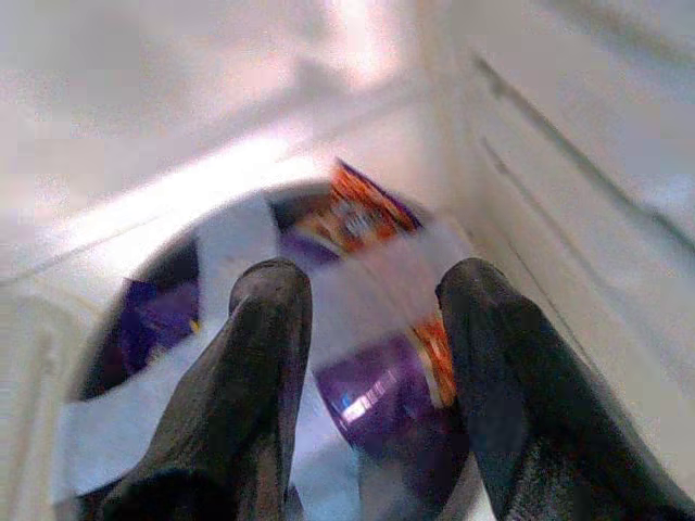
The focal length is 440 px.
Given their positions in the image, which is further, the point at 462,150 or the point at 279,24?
the point at 462,150

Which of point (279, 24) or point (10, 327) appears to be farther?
point (10, 327)

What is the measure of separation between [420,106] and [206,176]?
0.457 feet

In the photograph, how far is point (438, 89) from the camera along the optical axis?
260 millimetres

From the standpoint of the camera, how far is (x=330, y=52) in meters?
0.234

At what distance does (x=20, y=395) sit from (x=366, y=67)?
30.4cm

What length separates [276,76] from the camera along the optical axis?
238 mm

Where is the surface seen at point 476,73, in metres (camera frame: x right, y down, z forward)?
(0.075, -0.106, 0.256)

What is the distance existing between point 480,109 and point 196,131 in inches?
6.80

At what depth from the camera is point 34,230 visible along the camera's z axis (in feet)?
0.881

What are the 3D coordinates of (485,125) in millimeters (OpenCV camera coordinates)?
(88, -83, 280)

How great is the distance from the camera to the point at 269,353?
0.213 feet

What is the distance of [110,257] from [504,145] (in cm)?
27.4

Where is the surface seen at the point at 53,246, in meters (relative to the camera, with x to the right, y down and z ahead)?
(-0.191, -0.004, 0.280)

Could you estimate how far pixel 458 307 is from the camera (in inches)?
3.53

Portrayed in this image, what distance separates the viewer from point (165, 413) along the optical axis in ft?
0.204

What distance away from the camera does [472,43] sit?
0.244 metres

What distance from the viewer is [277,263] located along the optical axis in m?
0.105

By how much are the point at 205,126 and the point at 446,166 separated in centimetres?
16.2

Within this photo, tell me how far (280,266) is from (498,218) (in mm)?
269
